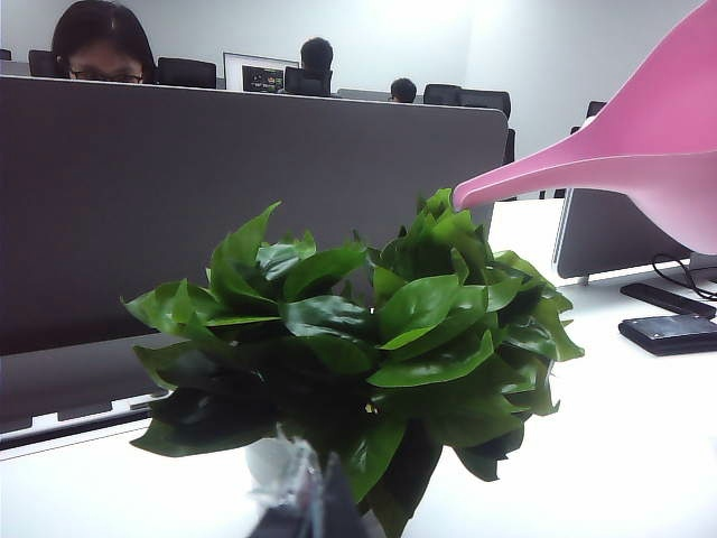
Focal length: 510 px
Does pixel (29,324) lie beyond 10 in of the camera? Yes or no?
yes
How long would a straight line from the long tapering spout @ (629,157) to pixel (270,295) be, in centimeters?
~25.4 cm
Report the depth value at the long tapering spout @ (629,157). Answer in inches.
~13.5 in
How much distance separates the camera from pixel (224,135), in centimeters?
~64.6 cm
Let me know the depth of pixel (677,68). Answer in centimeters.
~40.1 cm
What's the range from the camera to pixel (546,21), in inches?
~138.3 in
